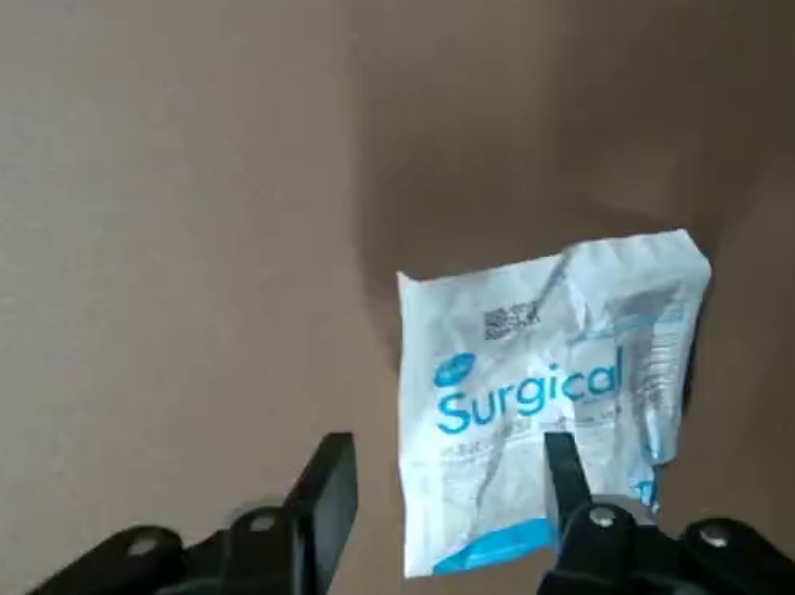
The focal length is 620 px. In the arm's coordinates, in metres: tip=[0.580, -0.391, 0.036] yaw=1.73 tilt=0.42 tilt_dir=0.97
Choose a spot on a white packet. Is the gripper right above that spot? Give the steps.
White packet: at (572, 340)
Where the gripper would land: (432, 400)
Offset right in the picture ≈ 0.043 m
Offset up in the picture ≈ 0.010 m
Picture right, in the arm's axes = (cos(yaw), sin(yaw)) = (cos(1.73), sin(1.73)) = (-0.159, 0.987)
Picture up, in the arm's axes = (-sin(yaw), cos(yaw)) = (-0.987, -0.159)
Move = offset right * picture right + offset up * picture up = 0.043 * (-0.159, 0.987) + 0.010 * (-0.987, -0.159) = (-0.017, 0.041) m
Target = tip + move = (0.580, -0.391) + (-0.017, 0.041) = (0.563, -0.350) m
Distance to move = sqrt((-0.017)^2 + 0.041^2) = 0.044 m
Lined up (within 0.02 m)? 0.044 >= 0.02, so no
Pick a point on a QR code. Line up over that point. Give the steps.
QR code: at (505, 321)
Where the gripper would land: (432, 400)
Offset right in the picture ≈ 0.023 m
Offset up in the picture ≈ 0.021 m
Picture right, in the arm's axes = (cos(yaw), sin(yaw)) = (cos(1.73), sin(1.73)) = (-0.159, 0.987)
Picture up, in the arm's axes = (-sin(yaw), cos(yaw)) = (-0.987, -0.159)
Move = offset right * picture right + offset up * picture up = 0.023 * (-0.159, 0.987) + 0.021 * (-0.987, -0.159) = (-0.024, 0.019) m
Target = tip + move = (0.580, -0.391) + (-0.024, 0.019) = (0.556, -0.372) m
Distance to move = sqrt((-0.024)^2 + 0.019^2) = 0.031 m
Already lined up (within 0.02 m)? 0.031 >= 0.02, so no
